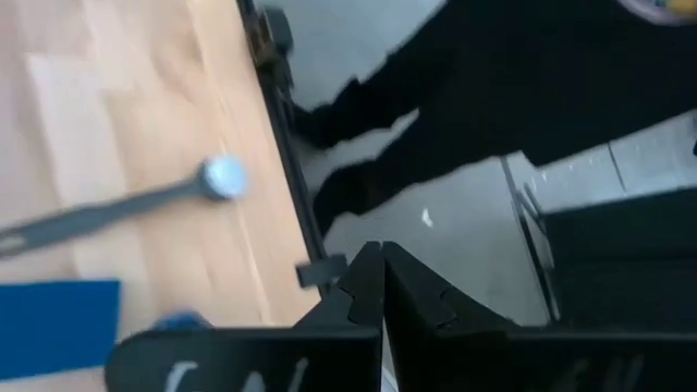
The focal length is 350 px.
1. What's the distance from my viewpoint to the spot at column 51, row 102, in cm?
28.8 centimetres
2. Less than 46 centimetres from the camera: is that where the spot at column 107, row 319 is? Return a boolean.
True
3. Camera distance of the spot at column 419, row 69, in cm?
83.9 centimetres
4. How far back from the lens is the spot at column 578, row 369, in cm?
3.5 centimetres
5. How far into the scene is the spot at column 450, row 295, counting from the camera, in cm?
6.9 centimetres
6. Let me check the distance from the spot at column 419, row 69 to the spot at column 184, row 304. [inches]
28.9 inches
